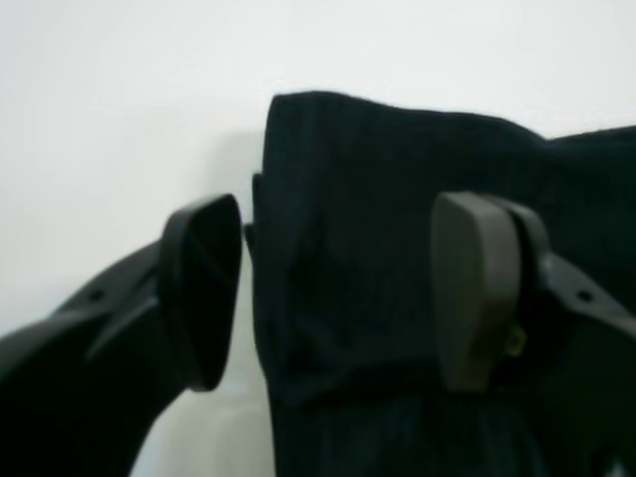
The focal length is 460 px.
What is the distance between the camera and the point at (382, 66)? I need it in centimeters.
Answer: It's about 19.6 centimeters away.
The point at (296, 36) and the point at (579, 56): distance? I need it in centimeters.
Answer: approx 12.0 centimeters
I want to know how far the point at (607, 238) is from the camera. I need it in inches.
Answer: Close to 6.0 inches.
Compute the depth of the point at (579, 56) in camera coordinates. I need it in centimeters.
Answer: It's roughly 18.4 centimeters from the lens.
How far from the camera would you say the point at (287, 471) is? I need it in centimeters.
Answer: Around 15.5 centimeters.
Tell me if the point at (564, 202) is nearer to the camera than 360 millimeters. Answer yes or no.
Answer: Yes
